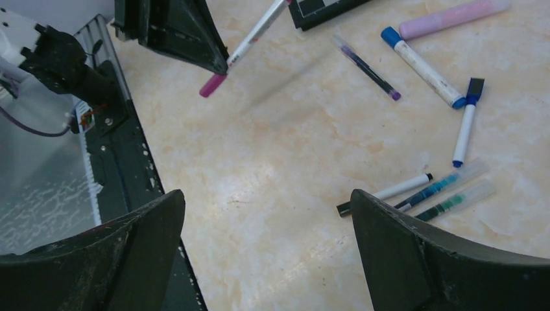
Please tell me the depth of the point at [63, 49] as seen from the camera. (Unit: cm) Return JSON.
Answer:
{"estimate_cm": 45.7}
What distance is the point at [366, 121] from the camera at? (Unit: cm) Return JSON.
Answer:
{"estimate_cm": 34.7}
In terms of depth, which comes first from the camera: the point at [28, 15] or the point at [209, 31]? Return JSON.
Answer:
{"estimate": "point at [209, 31]"}
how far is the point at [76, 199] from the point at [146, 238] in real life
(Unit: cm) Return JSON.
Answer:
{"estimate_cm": 49.2}
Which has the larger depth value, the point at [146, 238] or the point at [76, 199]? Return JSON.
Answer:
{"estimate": "point at [76, 199]"}
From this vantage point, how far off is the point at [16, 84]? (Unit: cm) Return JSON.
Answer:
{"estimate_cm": 73.8}
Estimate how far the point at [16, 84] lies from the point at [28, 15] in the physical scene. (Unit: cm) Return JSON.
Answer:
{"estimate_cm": 19.4}
